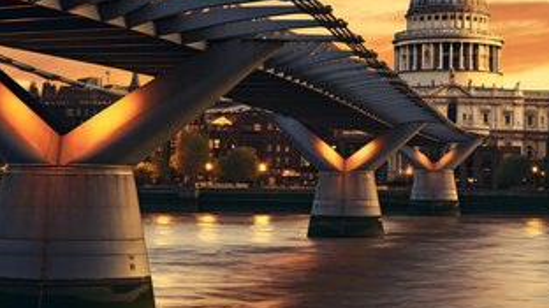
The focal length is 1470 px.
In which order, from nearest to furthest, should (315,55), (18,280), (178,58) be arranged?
(18,280) < (178,58) < (315,55)

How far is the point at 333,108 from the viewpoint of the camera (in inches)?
2921

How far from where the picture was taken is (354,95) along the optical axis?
2791 inches

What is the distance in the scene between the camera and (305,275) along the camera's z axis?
6464 centimetres

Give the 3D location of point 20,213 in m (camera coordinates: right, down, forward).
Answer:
(-6.26, 1.47, 36.53)

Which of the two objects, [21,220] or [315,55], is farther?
[315,55]

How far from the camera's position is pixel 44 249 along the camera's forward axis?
3609 centimetres

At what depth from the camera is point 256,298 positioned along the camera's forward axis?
175 feet

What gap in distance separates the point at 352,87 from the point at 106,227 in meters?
31.0

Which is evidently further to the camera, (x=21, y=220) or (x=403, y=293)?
(x=403, y=293)

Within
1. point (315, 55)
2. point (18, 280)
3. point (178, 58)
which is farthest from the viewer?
point (315, 55)

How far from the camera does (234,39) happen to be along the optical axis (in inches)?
1614

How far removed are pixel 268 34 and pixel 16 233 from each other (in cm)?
898

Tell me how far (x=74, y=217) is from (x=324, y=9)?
8.13 meters

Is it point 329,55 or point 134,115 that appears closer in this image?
point 134,115

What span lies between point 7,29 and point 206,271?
32.0m

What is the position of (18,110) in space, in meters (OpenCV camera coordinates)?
(-6.32, -1.09, 36.49)

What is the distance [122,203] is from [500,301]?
20679 millimetres

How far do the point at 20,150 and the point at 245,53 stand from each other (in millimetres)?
7395

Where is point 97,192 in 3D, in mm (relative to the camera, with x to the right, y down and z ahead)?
(-4406, 961, 36889)

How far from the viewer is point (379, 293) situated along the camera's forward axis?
56.5 meters

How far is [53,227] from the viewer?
36188 mm

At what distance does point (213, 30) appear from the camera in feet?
129
